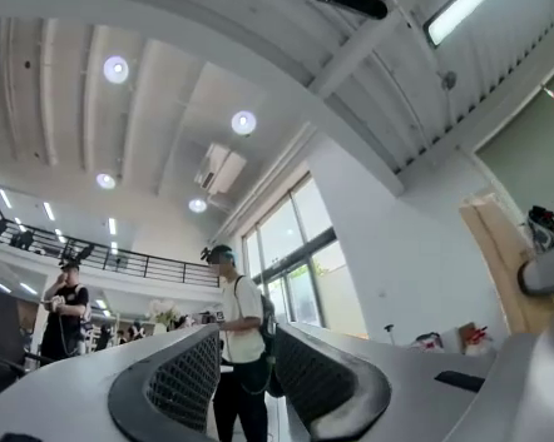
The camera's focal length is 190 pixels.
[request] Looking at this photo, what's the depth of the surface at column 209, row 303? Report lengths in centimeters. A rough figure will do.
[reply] 515 cm
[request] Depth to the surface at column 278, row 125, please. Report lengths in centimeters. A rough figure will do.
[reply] 459 cm
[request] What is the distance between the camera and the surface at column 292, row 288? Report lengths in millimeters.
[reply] 4041 mm
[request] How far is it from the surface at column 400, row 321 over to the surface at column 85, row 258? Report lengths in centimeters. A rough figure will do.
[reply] 726 cm
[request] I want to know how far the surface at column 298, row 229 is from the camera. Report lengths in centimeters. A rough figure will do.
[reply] 433 cm
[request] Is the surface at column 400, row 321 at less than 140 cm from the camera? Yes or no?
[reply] no
